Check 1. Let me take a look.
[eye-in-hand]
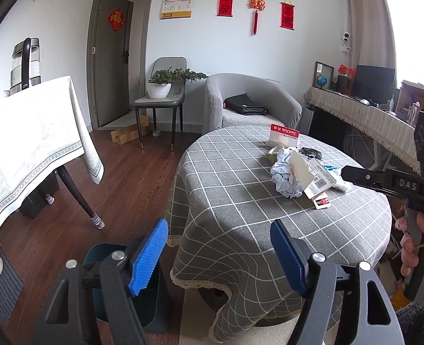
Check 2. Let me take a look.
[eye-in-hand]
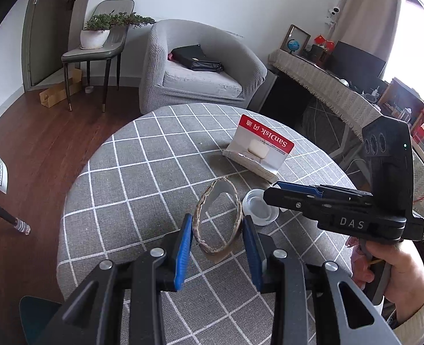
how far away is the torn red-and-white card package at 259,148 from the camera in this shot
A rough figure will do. 22 centimetres
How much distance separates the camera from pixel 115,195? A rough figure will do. 14 centimetres
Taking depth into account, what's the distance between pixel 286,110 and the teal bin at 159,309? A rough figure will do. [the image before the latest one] 137 centimetres
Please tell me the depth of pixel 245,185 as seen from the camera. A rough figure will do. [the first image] 28 centimetres
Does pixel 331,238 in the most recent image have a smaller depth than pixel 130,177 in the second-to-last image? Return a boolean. true
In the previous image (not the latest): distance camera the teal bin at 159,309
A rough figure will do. 30 centimetres
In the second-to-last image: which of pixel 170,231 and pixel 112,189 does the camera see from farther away pixel 112,189
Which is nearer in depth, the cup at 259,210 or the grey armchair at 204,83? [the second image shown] the cup
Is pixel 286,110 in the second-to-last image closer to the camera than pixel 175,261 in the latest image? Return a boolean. false
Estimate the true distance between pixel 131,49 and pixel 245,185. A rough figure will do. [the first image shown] 302 centimetres
